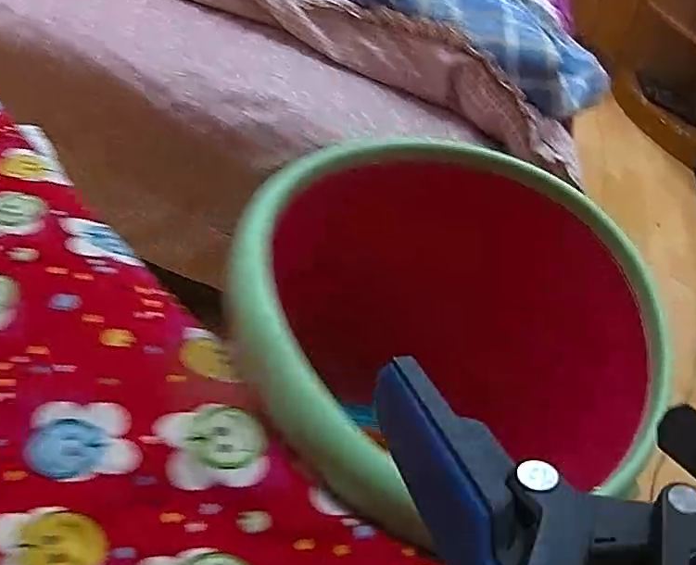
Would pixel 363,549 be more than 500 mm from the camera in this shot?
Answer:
no
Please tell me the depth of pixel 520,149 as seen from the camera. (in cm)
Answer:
60.6 cm
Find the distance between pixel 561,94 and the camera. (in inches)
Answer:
23.2 in
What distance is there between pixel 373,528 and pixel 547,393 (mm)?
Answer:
212 mm
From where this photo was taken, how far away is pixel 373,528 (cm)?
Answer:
19.8 cm
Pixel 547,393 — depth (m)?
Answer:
0.369 m
